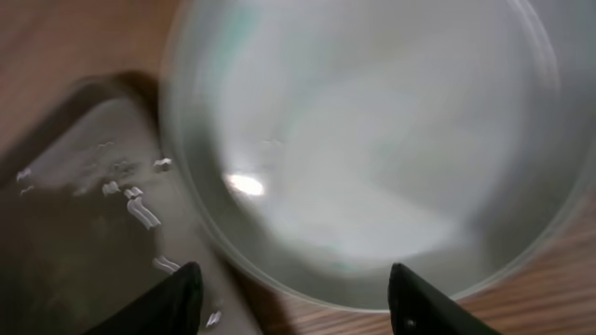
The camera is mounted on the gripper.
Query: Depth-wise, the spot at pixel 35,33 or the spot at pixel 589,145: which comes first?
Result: the spot at pixel 589,145
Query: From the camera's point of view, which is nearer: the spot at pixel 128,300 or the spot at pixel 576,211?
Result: the spot at pixel 576,211
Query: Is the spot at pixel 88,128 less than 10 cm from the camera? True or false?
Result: false
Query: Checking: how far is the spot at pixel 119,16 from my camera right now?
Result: 19.8 cm
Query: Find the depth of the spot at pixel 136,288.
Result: 22.6 cm
